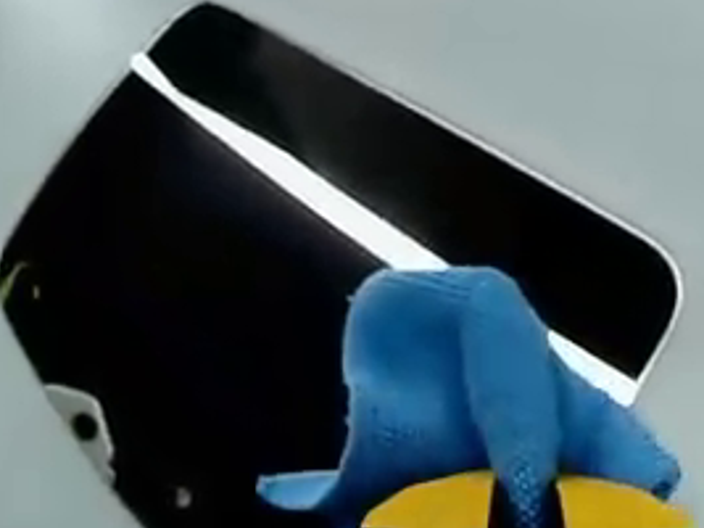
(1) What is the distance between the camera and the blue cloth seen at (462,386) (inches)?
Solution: ~4.6 in
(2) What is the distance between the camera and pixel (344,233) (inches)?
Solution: ~6.4 in
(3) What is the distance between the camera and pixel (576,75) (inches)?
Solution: ~6.3 in
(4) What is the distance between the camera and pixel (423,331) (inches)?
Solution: ~4.8 in
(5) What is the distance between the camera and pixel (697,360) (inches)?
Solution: ~4.9 in
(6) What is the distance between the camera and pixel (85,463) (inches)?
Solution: ~7.0 in
